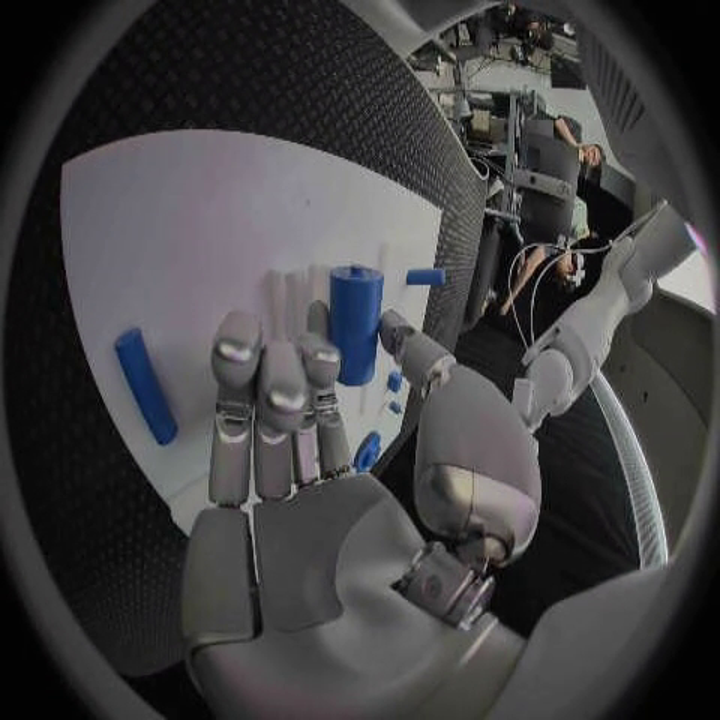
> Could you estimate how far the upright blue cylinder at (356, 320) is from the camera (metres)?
0.115 m
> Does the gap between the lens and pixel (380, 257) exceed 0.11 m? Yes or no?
yes
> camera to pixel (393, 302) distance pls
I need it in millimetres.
227 mm
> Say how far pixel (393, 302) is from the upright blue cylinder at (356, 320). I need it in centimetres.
12.6 cm
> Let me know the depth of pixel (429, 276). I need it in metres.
0.208 m
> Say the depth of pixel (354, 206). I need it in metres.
0.144 m
